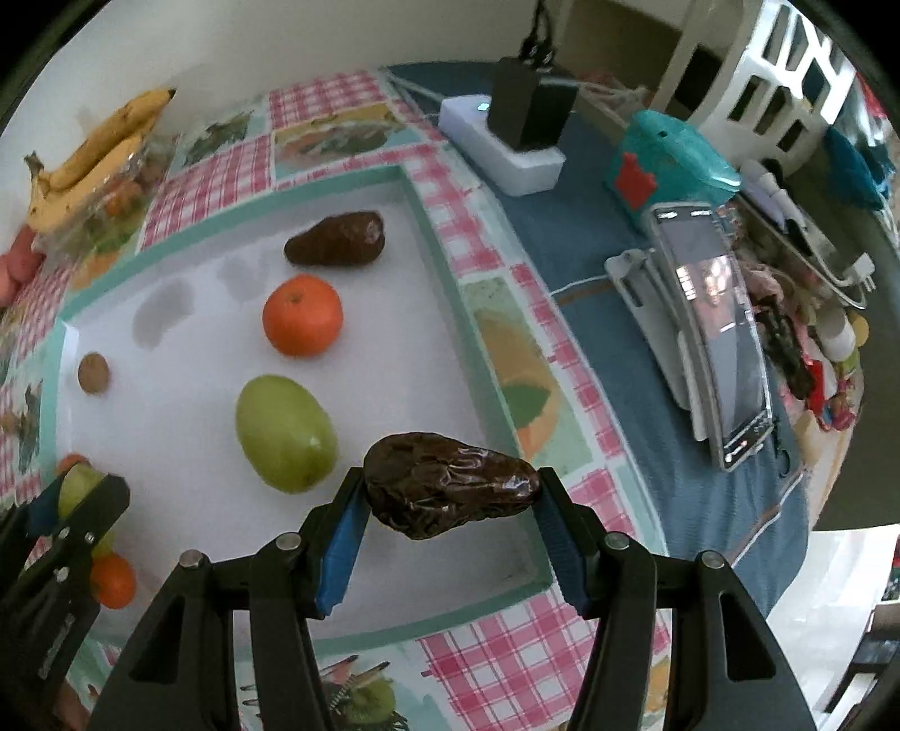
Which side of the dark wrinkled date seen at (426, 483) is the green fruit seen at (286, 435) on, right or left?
left
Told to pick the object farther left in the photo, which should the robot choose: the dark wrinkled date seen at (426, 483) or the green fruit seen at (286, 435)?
the green fruit
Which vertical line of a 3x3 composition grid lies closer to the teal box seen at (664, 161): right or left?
right
